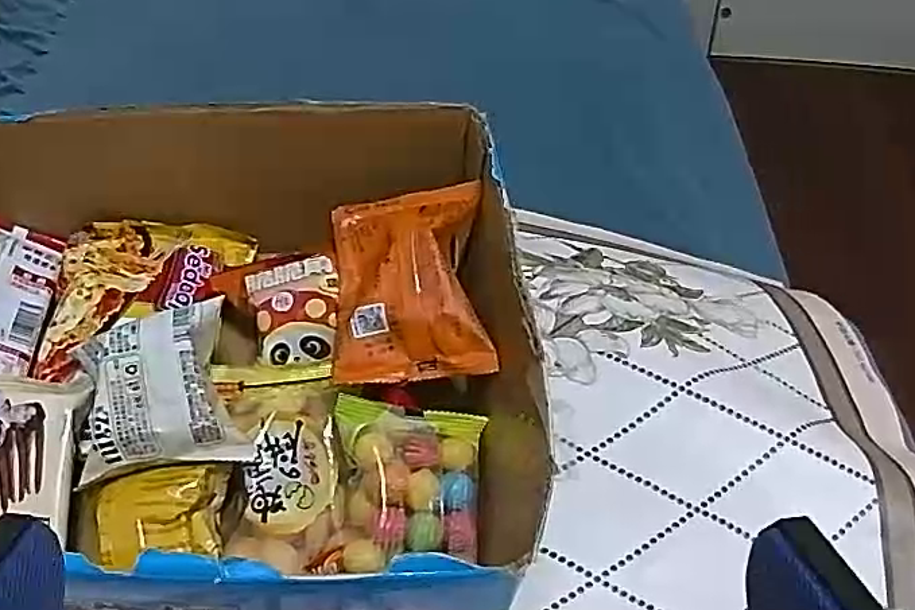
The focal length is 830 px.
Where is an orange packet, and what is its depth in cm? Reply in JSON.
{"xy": [411, 321], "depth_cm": 38.6}
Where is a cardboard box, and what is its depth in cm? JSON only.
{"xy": [270, 175], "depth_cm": 45.2}
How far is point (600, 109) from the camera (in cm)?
112.3
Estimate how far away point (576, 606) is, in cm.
35.9
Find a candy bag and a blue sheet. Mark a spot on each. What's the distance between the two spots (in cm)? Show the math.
Candy bag: at (411, 466), depth ≈ 35.7 cm
Blue sheet: at (539, 11), depth ≈ 128.9 cm
Difference in the image plane ≈ 56.7 cm
Depth difference = 128.9 - 35.7 = 93.2 cm
Distance = sqrt(difference in the image plane^2 + depth difference^2) = sqrt(56.7^2 + 93.2^2) = 109.1 cm
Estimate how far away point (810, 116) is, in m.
1.84
